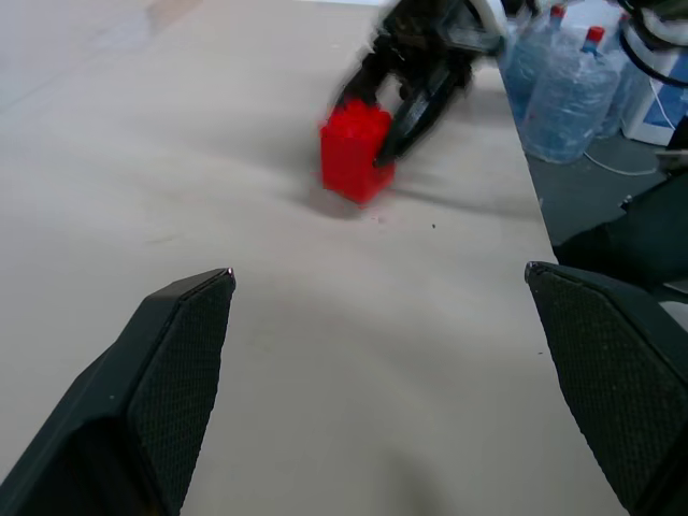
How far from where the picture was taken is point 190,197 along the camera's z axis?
23.2cm

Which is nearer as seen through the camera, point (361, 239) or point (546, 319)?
point (546, 319)

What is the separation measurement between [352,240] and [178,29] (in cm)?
36.5

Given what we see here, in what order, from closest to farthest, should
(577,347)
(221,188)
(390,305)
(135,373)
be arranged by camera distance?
(135,373) → (577,347) → (390,305) → (221,188)

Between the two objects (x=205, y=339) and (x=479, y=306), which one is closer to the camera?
(x=205, y=339)

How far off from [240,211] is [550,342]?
17.3cm

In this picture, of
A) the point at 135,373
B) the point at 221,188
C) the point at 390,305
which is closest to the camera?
the point at 135,373

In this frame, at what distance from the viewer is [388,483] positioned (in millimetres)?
131

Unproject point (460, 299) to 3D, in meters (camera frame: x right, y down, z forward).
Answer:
(0.051, 0.018, 0.187)

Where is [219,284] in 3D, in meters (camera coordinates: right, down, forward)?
(-0.027, 0.005, 0.091)

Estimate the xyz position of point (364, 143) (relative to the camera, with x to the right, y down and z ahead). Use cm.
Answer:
(1.0, -5.6, 20.5)

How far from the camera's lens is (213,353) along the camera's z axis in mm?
85

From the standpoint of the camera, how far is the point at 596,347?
0.075 m

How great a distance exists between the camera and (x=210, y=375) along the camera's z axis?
0.272 ft

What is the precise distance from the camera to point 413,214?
232mm

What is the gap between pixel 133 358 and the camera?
0.063m

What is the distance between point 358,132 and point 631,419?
0.171 m

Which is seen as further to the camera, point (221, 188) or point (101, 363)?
point (221, 188)

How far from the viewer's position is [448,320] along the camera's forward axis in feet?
0.583

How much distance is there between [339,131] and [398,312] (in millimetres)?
95

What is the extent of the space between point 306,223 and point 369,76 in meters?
0.103

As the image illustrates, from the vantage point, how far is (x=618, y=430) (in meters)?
0.068

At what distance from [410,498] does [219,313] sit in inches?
3.36
